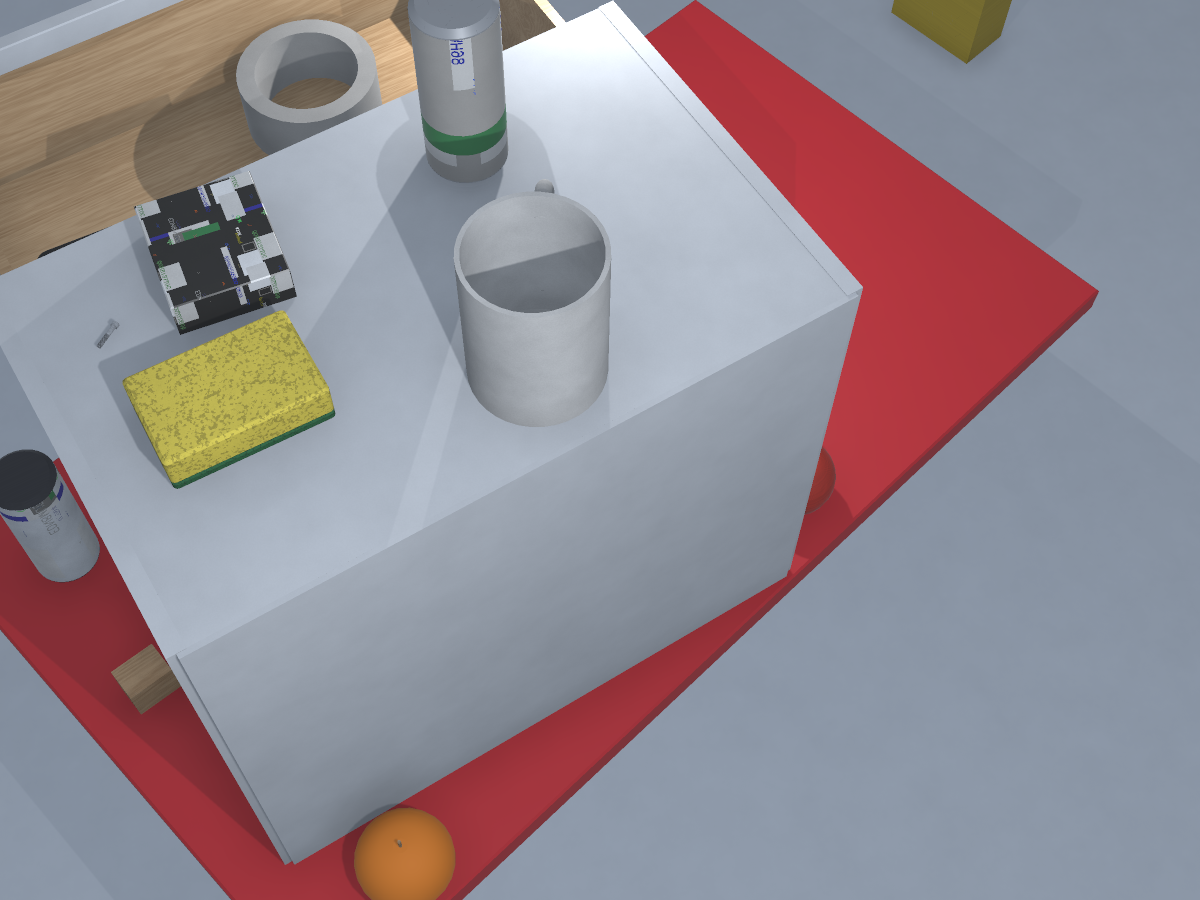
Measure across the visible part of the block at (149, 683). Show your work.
Physical span ≈ 4.0 cm
Endpoints: (131, 658), (160, 699)
Apparent span = √((160 - 131)² + (699 - 658)²) = 50 px
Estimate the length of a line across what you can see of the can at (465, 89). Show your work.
Physical span ≈ 5.2 cm
Endpoints: (418, 92), (504, 87)
Apparent span = √((504 - 418)² + (92 - 87)²) = 86 px
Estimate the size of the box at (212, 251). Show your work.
Physical span ≈ 7.2 cm
Endpoints: (157, 270), (273, 232)
Apparent span = √((273 - 157)² + (270 - 232)²) = 122 px
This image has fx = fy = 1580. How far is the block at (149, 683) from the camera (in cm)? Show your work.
Distance from the camera = focal length × physical span / apparent span = 1580 × 4.0 / 50 = 126.4 cm
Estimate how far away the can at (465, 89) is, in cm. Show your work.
Distance from the camera = focal length × physical span / apparent span = 1580 × 5.2 / 86 = 95.5 cm
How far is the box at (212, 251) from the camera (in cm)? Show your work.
Distance from the camera = focal length × physical span / apparent span = 1580 × 7.2 / 122 = 93.2 cm
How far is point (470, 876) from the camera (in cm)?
118.6
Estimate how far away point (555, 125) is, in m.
1.04
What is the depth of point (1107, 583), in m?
2.15
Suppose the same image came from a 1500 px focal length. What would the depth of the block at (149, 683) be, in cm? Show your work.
Distance from the camera = focal length × physical span / apparent span = 1500 × 4.0 / 50 = 120.0 cm
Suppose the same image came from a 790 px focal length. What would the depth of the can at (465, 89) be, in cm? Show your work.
Distance from the camera = focal length × physical span / apparent span = 790 × 5.2 / 86 = 47.8 cm
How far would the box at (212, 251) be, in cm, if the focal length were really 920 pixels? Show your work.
Distance from the camera = focal length × physical span / apparent span = 920 × 7.2 / 122 = 54.3 cm
